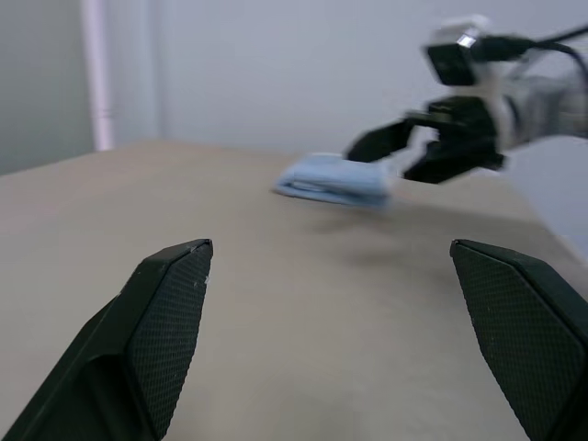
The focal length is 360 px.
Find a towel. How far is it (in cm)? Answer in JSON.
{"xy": [323, 176], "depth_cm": 45.7}
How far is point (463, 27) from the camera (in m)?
0.273
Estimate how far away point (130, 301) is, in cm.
6.6
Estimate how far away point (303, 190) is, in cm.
47.2
